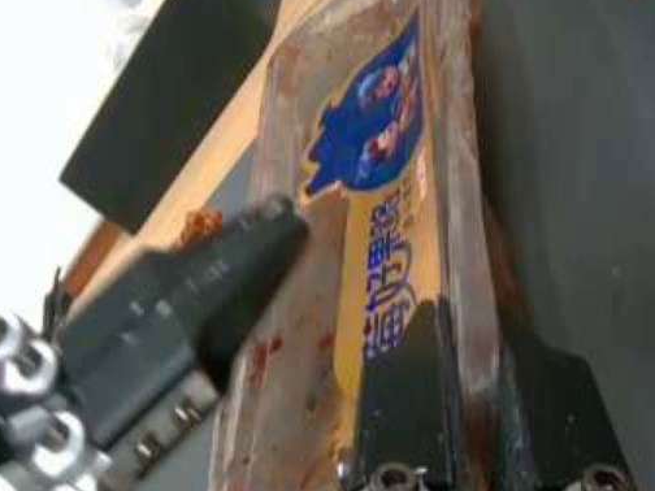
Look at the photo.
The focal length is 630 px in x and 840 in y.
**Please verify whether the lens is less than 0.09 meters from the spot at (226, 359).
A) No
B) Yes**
A

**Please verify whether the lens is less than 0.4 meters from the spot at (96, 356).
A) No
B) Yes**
B

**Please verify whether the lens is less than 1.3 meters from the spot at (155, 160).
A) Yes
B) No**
A

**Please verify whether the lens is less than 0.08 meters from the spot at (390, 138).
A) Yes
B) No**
B

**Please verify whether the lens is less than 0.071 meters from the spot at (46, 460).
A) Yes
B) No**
B

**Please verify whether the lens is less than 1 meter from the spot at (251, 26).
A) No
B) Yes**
B

